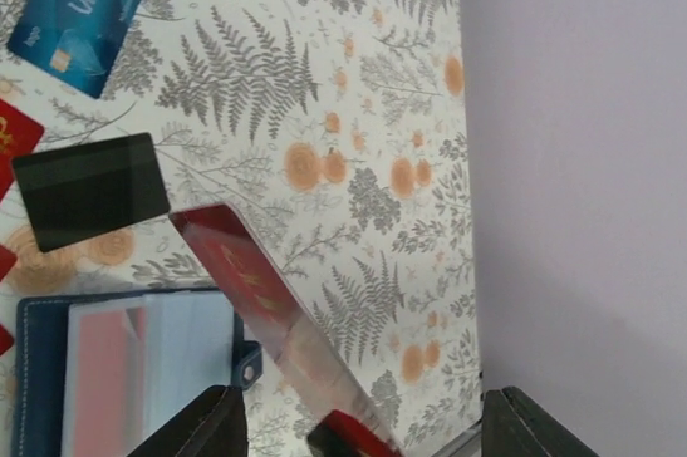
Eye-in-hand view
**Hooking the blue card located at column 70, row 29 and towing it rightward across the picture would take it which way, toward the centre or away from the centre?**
Toward the centre.

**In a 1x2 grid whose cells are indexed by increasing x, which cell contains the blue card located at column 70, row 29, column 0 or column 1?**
Column 0.

